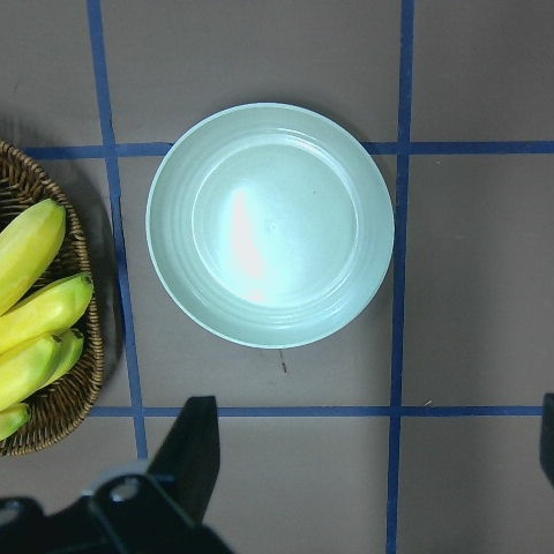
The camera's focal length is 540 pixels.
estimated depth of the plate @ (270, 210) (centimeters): 44.7
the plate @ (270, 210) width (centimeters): 19.7
